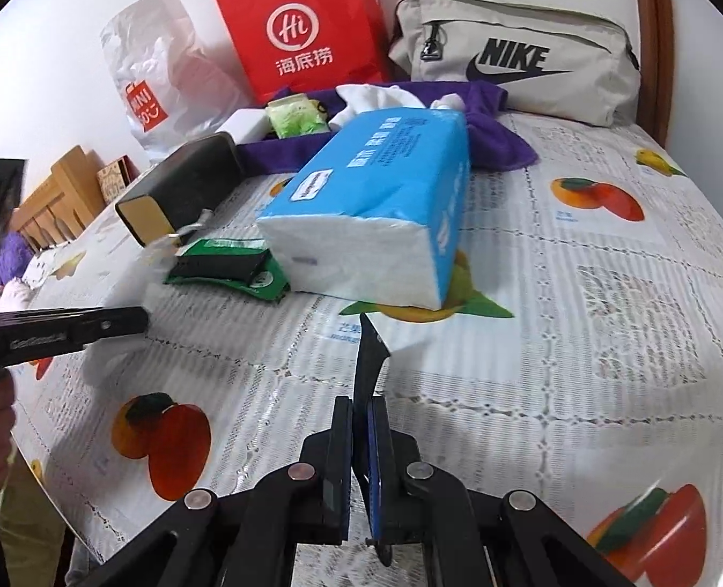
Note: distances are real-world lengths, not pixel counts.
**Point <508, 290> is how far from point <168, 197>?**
27.1 centimeters.

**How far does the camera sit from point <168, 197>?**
24.4 centimeters.

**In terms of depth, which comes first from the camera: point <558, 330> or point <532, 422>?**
Point <532, 422>.

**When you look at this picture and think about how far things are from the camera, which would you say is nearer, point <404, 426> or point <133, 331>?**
Point <404, 426>.

